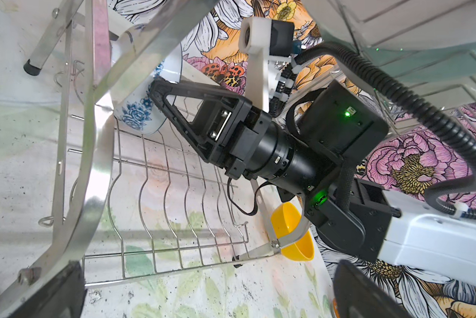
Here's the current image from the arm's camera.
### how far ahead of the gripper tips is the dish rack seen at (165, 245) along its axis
166 mm.

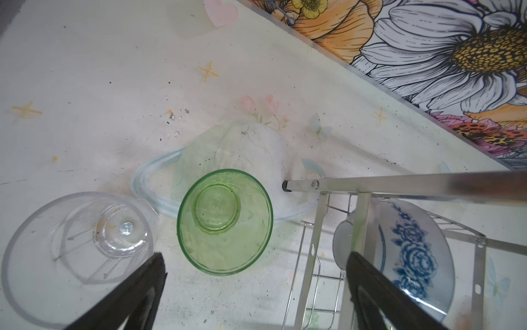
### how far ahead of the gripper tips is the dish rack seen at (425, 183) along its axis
29 mm.

